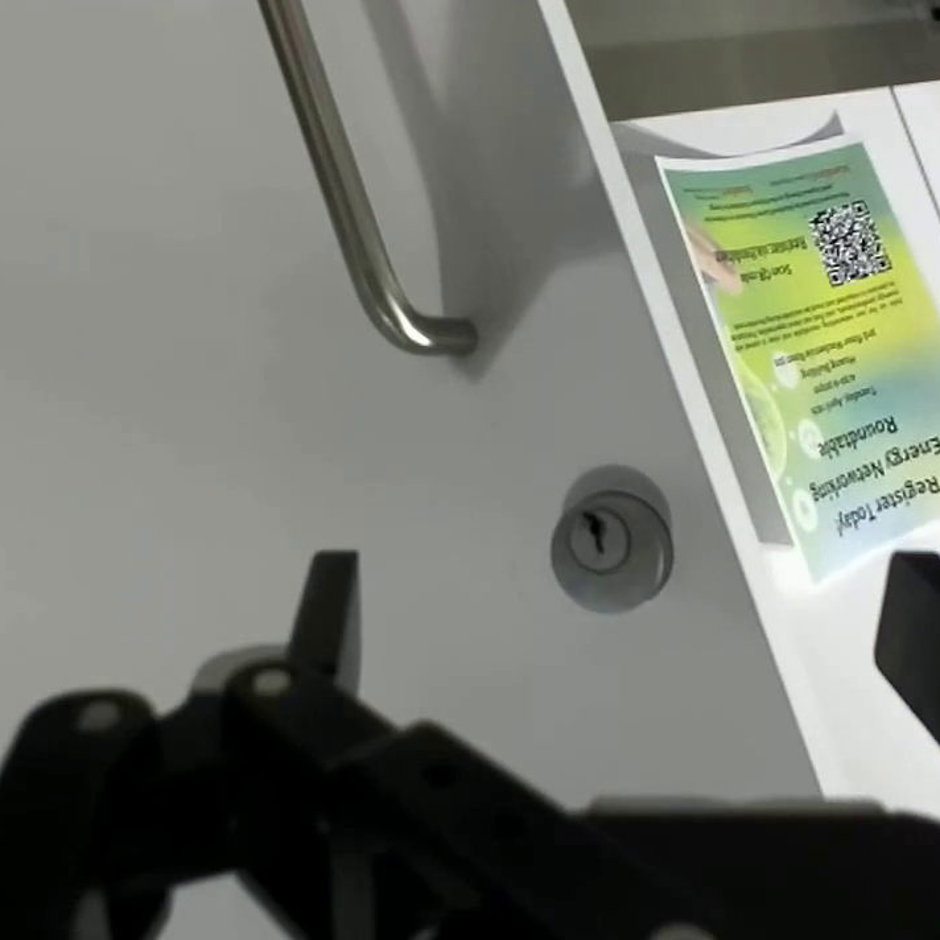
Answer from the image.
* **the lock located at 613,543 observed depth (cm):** 18.0
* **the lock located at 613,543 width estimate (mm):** 22
